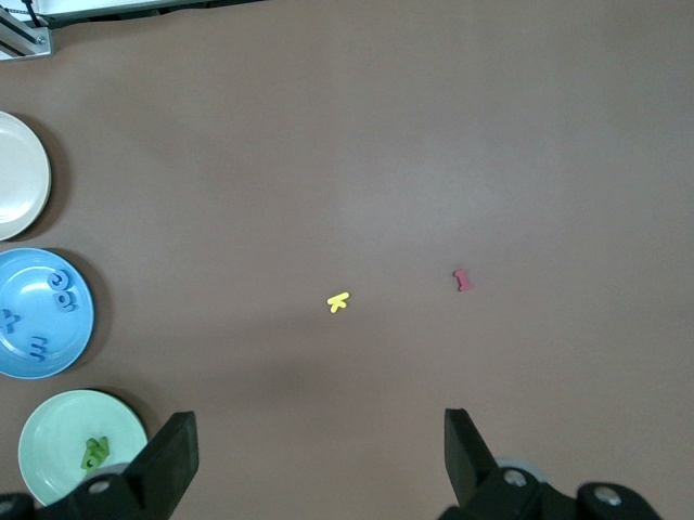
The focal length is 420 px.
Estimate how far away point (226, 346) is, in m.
0.641
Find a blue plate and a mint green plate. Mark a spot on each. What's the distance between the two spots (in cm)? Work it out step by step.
Blue plate: at (47, 306), depth ≈ 64.0 cm
Mint green plate: at (76, 416), depth ≈ 64.3 cm
Offset across the image ≈ 17.7 cm
Depth offset = 64.3 - 64.0 = 0.3 cm
Straight-line distance = √(offset across the image² + depth offset²) = √(17.7² + 0.3²) = 17.7 cm
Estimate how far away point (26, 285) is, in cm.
63.9
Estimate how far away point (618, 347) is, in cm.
62.4
